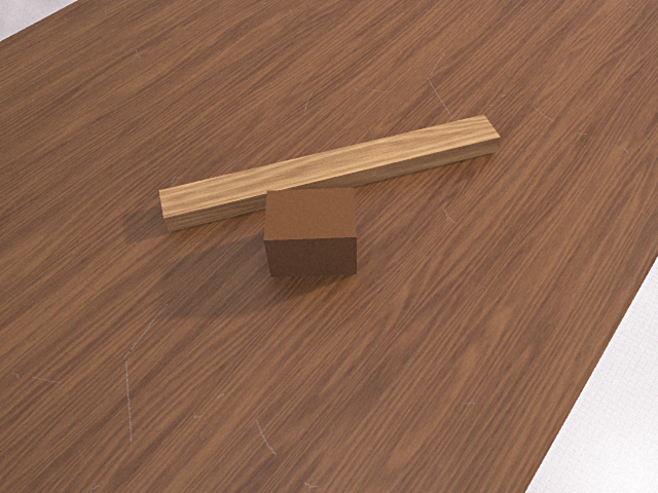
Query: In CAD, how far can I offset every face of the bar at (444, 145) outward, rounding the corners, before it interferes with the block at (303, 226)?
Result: 2 centimetres
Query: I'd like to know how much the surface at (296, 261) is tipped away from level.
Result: 90 deg
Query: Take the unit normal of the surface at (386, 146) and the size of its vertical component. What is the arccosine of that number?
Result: 0 deg
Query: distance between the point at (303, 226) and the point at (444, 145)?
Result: 13 centimetres
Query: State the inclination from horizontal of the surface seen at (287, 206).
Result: 0 deg
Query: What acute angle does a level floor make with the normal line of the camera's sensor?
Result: 52 deg
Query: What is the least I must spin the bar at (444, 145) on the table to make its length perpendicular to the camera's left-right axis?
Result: 76 deg
